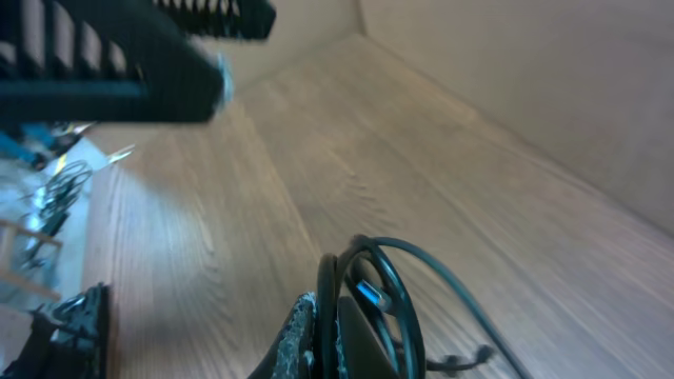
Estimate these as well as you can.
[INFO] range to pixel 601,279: 400 millimetres.
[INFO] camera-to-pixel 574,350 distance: 366 millimetres.
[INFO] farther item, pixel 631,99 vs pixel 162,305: Pixel 162,305.
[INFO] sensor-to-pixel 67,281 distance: 1956 millimetres.
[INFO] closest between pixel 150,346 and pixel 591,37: Pixel 591,37.
